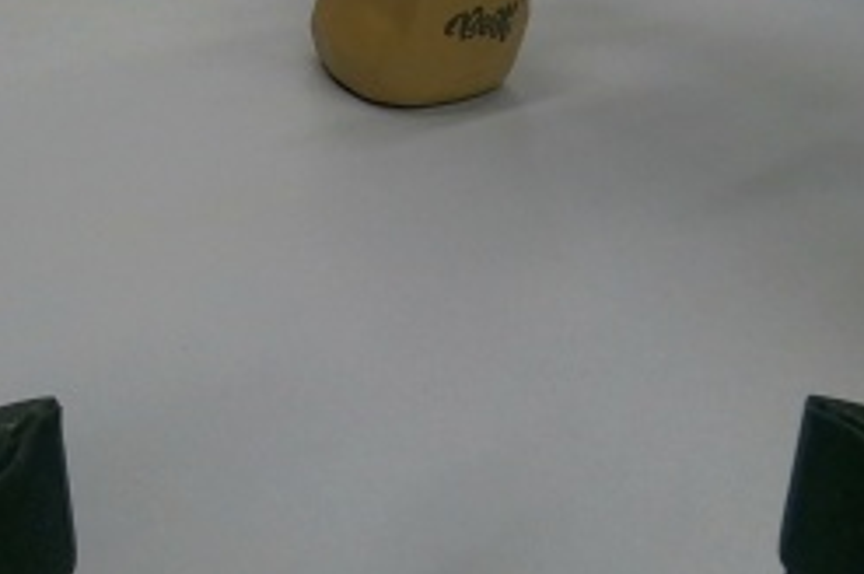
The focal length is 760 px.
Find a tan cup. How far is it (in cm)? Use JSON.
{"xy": [421, 22], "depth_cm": 26.9}
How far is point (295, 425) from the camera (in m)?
0.177
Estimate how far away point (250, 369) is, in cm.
18.7
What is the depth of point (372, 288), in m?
0.215
